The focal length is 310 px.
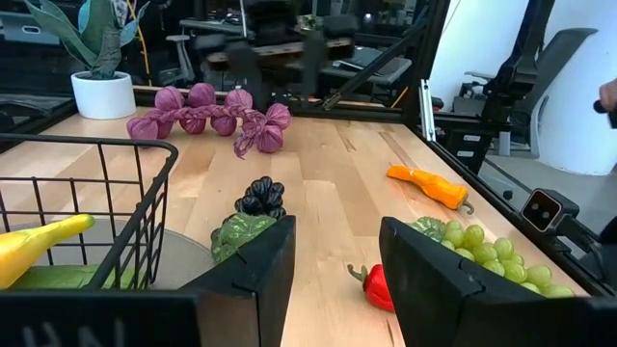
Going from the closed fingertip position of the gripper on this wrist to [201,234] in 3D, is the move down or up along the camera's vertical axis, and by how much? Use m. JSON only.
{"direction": "down", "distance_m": 0.048}

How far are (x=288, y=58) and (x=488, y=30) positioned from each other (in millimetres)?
3638

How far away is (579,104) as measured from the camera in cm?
316.1

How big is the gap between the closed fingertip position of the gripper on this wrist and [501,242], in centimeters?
27.4

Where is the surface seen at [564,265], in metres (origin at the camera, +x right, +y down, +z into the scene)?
(0.310, 0.109, 0.377)

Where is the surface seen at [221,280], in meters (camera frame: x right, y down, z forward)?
(-0.018, 0.021, 0.063)

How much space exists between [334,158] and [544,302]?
22.19 inches

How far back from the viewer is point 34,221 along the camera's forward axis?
34.4cm

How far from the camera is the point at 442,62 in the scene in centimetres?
344.4

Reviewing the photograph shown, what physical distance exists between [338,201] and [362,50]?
1084mm

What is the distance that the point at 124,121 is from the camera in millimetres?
661

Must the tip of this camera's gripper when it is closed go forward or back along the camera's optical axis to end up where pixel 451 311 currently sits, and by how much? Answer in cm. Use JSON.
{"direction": "back", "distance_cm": 4.8}

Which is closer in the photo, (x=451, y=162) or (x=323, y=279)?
(x=323, y=279)

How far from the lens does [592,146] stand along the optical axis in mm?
3243

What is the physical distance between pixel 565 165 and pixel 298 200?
4.130m

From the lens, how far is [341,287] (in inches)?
12.26

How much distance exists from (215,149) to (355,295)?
387 mm

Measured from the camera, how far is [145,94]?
0.794 m

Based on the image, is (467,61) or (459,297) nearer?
(459,297)

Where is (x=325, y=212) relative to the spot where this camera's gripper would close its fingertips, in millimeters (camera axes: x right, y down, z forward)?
(9, 30, 322)

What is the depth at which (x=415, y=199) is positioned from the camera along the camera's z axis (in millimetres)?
494

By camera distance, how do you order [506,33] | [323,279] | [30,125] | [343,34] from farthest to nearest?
[506,33]
[30,125]
[343,34]
[323,279]

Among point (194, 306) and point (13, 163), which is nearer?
point (194, 306)

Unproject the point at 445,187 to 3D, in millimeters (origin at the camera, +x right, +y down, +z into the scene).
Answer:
(204, 16, 473)

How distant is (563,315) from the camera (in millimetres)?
37

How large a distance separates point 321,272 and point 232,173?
0.244m

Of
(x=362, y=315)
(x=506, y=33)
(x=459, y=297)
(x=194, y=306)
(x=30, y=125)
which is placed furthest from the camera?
(x=506, y=33)
